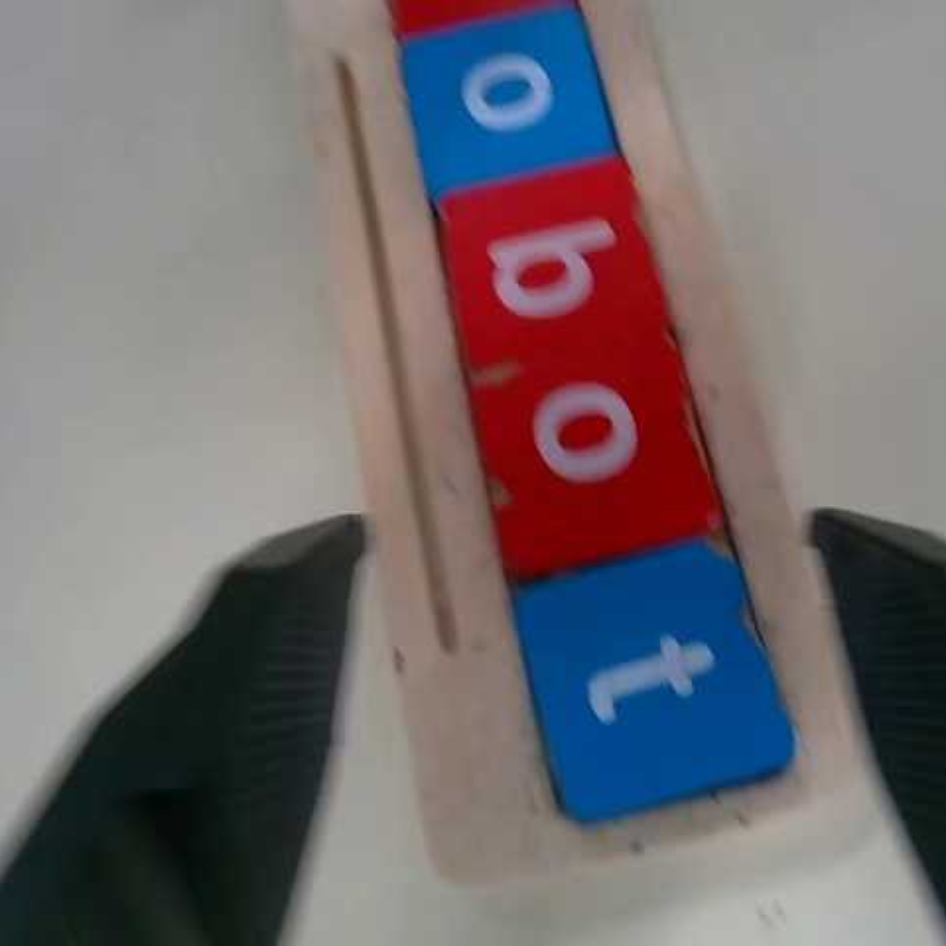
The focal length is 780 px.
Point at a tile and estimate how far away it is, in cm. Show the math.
Pixel: (659, 708)
Edges: (621, 562), (684, 796)
Span in the image = sqrt((684 - 621)**2 + (796 - 562)**2) = 242 px
Actual span ~ 3.1 cm
Distance from the camera = focal length * actual span / span in the image = 780 * 3.1 / 242 = 10.0 cm
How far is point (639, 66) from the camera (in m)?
0.134
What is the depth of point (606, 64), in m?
0.133
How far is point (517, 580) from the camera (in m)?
0.109
